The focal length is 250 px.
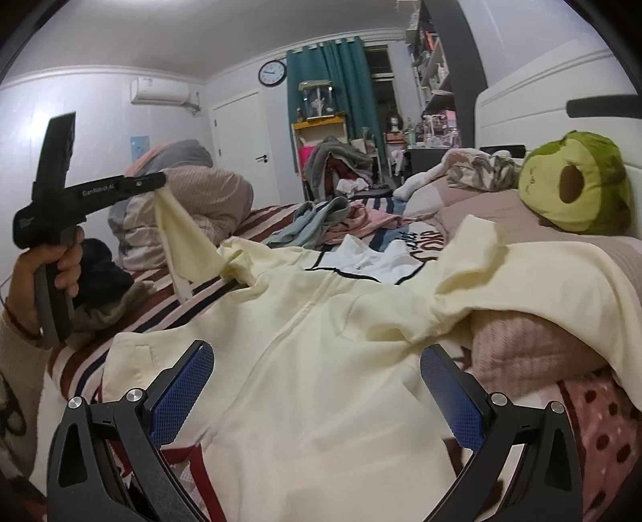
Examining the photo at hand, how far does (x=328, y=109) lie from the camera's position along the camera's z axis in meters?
2.464

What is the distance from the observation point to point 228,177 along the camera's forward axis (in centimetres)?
85.9

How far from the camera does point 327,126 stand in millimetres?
2613

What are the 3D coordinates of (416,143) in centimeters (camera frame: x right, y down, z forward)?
(69.8, -88.6, 141.8)

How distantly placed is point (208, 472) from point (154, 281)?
596 mm

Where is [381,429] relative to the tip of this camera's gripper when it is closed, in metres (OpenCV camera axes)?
(0.047, 0.075, 0.017)

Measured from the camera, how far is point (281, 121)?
287.3 cm

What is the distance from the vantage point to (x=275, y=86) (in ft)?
8.708

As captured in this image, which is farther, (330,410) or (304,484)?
(330,410)

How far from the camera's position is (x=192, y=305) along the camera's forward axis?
0.448 metres

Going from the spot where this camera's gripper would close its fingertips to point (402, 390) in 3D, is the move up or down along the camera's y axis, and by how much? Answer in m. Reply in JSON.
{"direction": "down", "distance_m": 0.054}

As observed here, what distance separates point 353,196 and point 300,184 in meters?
1.429

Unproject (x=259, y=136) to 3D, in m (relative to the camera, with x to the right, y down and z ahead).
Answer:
(-0.778, -1.921, 3.053)

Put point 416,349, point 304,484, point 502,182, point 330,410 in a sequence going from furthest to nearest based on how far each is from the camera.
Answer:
point 502,182 → point 416,349 → point 330,410 → point 304,484

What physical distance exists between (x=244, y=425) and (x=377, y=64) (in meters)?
3.603

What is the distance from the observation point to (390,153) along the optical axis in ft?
8.794

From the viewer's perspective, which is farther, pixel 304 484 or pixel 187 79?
pixel 187 79

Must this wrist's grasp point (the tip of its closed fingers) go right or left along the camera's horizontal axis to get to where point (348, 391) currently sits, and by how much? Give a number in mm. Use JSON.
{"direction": "right", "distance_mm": 31}

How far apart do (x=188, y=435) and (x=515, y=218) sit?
0.688m

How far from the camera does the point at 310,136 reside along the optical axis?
2740 millimetres

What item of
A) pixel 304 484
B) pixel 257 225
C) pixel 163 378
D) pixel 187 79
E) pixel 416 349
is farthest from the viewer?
pixel 187 79

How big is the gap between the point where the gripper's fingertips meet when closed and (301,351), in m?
0.156

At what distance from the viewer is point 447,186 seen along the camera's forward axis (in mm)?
750

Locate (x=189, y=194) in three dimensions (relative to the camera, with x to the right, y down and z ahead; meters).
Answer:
(-0.437, -0.275, 0.753)

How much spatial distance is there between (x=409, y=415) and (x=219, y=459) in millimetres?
160

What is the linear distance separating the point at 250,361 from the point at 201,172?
775 mm

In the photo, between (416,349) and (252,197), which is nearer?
(416,349)
